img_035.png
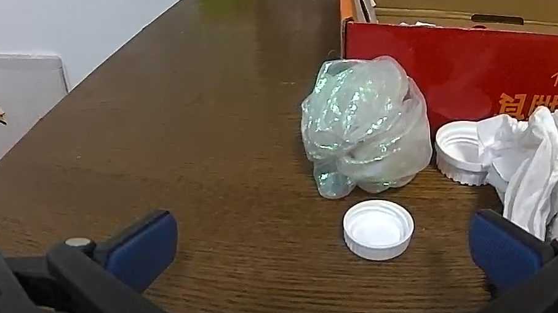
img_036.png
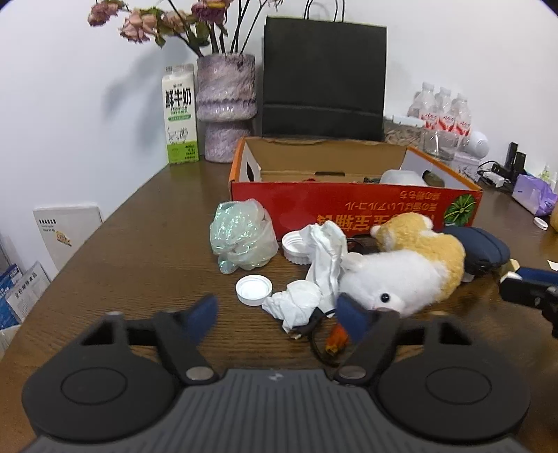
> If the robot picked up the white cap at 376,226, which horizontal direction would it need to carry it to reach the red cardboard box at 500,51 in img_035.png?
right
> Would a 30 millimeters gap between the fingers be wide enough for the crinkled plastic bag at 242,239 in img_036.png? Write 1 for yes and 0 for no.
0
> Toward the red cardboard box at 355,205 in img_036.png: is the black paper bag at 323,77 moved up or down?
down
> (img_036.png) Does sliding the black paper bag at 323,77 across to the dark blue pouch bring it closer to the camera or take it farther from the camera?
closer
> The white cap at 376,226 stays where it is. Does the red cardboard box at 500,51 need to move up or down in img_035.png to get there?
down
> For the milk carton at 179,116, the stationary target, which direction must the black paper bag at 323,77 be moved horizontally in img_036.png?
left
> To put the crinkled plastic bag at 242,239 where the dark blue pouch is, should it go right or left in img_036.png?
right
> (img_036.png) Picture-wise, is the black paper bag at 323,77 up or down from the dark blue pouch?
up
